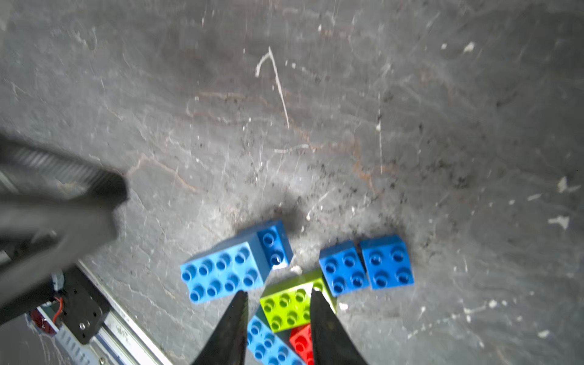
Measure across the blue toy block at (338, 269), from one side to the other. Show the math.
Actual size ≈ 3.2 cm
Edge pixels: (323, 275), (361, 262)
Apparent size = √((361 - 323)² + (275 - 262)²) = 40 px
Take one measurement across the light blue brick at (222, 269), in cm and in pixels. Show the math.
Actual size ≈ 6.7 cm
Edge pixels: (183, 280), (265, 257)
Apparent size = √((265 - 183)² + (280 - 257)²) = 85 px
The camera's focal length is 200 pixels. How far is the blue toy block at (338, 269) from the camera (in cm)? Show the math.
Depth = focal length × actual size / apparent size = 200 × 3.2 / 40 = 16.0 cm
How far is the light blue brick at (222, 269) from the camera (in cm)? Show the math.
Depth = focal length × actual size / apparent size = 200 × 6.7 / 85 = 15.8 cm
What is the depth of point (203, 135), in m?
0.211
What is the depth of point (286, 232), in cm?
19.7
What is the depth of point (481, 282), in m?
0.161
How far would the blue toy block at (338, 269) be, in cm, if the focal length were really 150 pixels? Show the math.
Depth = focal length × actual size / apparent size = 150 × 3.2 / 40 = 12.0 cm
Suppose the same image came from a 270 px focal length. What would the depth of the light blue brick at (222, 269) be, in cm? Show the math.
Depth = focal length × actual size / apparent size = 270 × 6.7 / 85 = 21.3 cm
